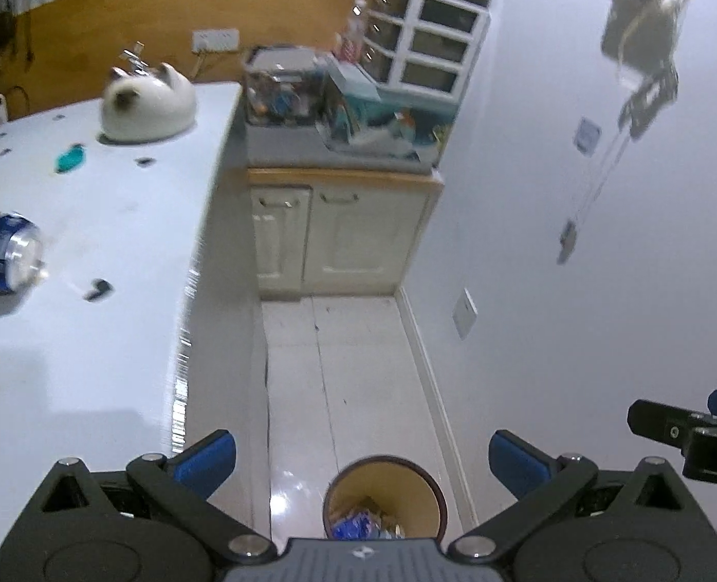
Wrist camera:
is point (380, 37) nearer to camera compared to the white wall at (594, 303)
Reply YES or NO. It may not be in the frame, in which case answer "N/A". NO
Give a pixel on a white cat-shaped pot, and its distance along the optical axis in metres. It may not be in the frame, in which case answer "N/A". (147, 104), 0.470 m
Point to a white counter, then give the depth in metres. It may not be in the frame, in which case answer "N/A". (79, 278), 0.302 m
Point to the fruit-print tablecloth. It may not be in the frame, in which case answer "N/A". N/A
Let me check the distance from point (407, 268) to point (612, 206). 0.868 m
